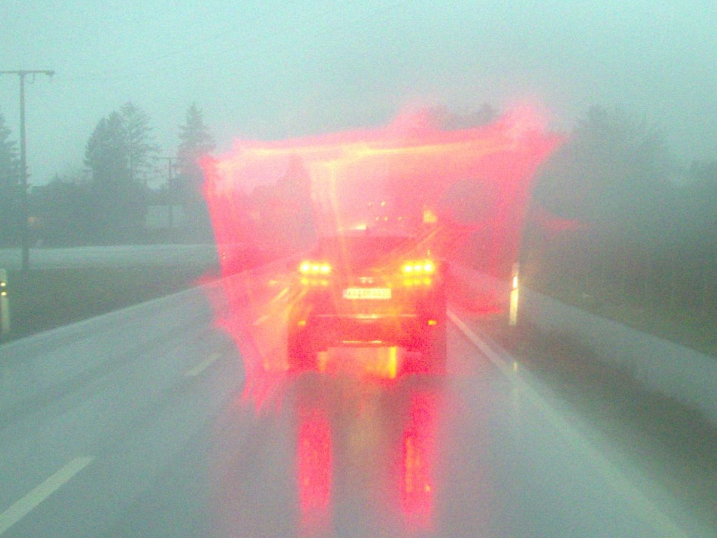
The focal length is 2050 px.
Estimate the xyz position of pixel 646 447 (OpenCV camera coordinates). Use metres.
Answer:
(2.15, 1.33, 15.34)

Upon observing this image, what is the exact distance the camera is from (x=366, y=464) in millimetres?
21437

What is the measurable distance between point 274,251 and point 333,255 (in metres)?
0.63

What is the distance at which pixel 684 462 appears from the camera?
47.2 feet

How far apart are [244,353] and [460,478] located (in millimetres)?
2599

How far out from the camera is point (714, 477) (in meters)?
13.9

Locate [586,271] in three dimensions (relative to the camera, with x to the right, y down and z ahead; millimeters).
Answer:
(3838, 50, 34453)

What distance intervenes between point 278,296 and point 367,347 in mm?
1063

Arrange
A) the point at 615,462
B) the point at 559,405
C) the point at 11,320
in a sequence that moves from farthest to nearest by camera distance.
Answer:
the point at 11,320 > the point at 559,405 > the point at 615,462

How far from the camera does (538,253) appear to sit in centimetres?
3463

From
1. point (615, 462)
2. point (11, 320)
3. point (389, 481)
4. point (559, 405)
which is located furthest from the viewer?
point (11, 320)

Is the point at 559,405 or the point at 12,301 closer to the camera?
the point at 559,405

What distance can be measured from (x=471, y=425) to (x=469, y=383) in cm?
44

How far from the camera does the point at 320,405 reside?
2152 cm

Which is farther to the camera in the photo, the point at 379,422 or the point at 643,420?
the point at 379,422

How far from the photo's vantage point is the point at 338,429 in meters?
21.4

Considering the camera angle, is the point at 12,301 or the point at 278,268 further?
the point at 12,301

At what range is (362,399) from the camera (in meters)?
21.7

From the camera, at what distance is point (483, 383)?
21402 millimetres

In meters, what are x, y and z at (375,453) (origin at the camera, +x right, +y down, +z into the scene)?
(0.18, 1.92, 21.47)

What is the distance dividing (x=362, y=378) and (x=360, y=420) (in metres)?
0.48

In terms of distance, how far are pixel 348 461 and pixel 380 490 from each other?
1.50ft

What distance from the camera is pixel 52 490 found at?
11989mm
